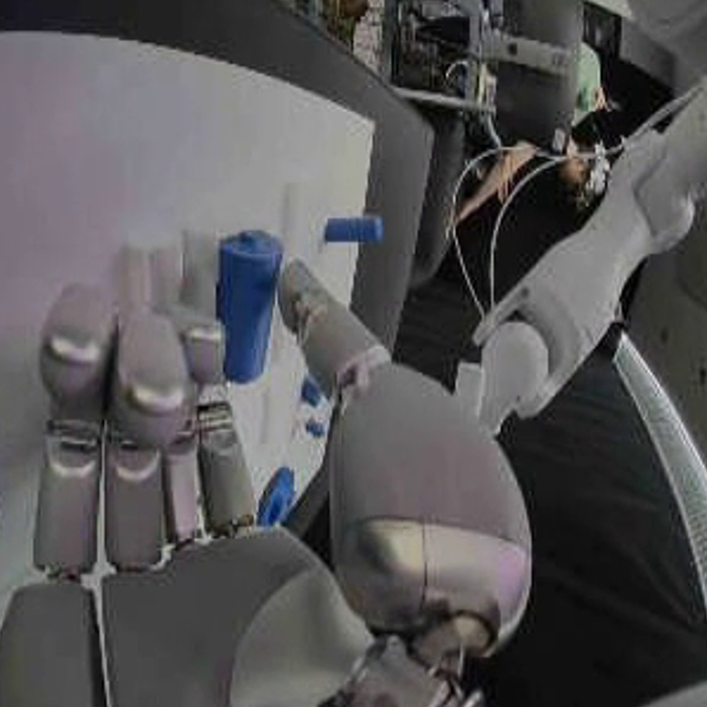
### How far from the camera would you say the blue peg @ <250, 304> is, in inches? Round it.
About 6 inches from the camera.

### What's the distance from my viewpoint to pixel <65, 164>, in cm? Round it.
It's roughly 7 centimetres from the lens.

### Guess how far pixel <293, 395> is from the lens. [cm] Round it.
29 centimetres.

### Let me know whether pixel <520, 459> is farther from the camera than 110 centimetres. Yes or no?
yes

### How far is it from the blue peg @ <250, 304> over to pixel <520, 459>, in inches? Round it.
Roughly 64 inches in a straight line.

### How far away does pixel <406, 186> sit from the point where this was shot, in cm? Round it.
It's roughly 49 centimetres from the lens.

